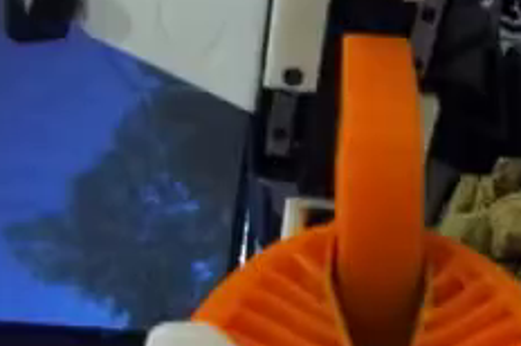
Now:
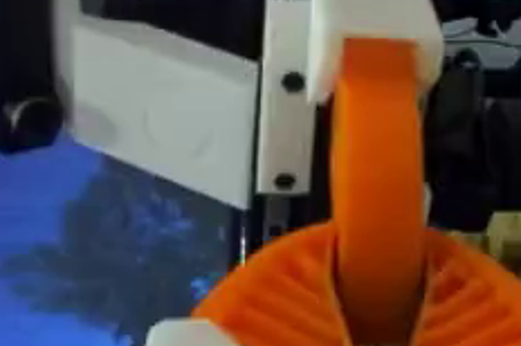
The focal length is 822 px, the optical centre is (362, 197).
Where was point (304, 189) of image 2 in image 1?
[311, 88]
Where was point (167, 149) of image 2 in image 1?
[173, 43]
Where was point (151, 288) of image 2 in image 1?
[152, 266]
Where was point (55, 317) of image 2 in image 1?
[54, 276]
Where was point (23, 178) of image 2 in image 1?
[34, 140]
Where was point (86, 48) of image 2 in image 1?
out of view
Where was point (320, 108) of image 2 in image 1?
[330, 0]
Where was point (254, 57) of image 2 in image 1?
out of view
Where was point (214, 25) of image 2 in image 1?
out of view
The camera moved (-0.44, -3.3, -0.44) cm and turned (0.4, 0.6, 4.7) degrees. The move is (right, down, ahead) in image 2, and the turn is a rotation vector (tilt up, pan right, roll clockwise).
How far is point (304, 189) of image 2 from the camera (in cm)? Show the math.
Same point in image 1: (311, 88)
Lens distortion: small
Without the rotation = (311, 88) rotated by (-0.4, -0.6, -4.7) degrees = (294, 99)
Shift in y = 99 - 189 = -90 px
Pixels from centre = 99 - 197 = -98 px
Depth = (focal length * move down - pixels from centre * move ahead) / shift = (822 * (-3.3) - (-98) * (-0.44)) / (-90) = (-2712.6 - 43.12) / (-90) = -2755.72 / (-90) = 30.6 cm
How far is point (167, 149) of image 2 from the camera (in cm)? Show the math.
Same point in image 1: (173, 43)
Lens distortion: small
Without the rotation = (173, 43) rotated by (-0.4, -0.6, -4.7) degrees = (152, 65)
Shift in y = 65 - 149 = -84 px
Pixels from centre = 65 - 197 = -132 px
Depth = (focal length * move down - pixels from centre * move ahead) / shift = (822 * (-3.3) - (-132) * (-0.44)) / (-84) = (-2712.6 - 58.08) / (-84) = -2770.68 / (-84) = 33.0 cm
